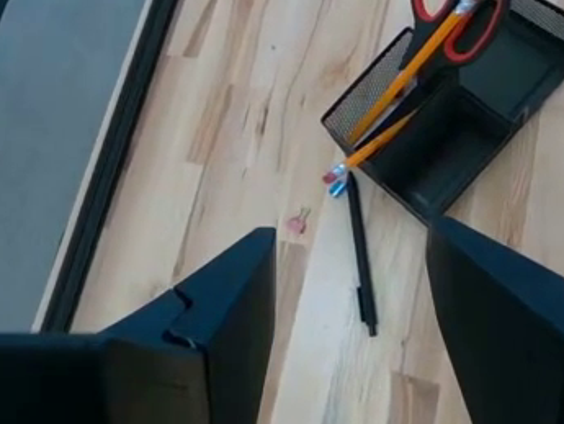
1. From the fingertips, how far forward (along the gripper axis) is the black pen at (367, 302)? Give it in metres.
approx. 0.286 m
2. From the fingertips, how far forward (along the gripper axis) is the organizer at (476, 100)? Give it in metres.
approx. 0.334 m
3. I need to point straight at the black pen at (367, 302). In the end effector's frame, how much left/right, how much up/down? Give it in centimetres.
right by 4.0 cm, down by 22.0 cm
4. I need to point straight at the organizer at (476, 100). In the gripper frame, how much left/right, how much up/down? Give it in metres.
right by 0.130 m, down by 0.055 m
